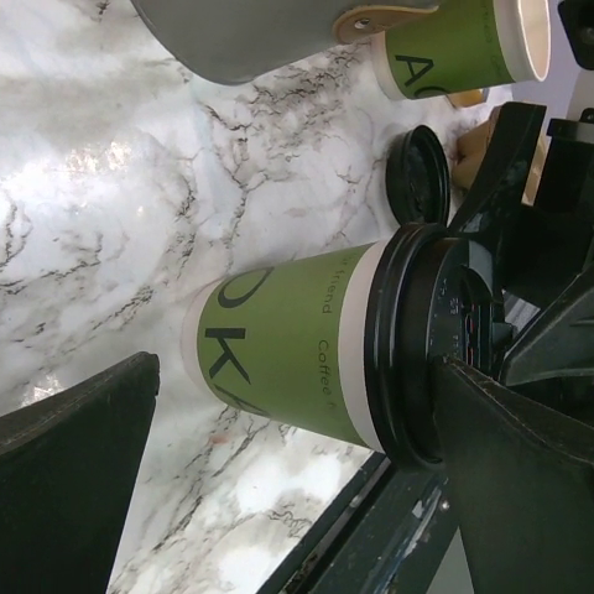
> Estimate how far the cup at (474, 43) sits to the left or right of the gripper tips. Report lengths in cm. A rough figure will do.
Best guess: 11 cm right.
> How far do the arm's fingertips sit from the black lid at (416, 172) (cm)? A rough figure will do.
The gap is 30 cm.
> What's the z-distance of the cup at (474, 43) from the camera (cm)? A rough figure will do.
About 32 cm from the camera.
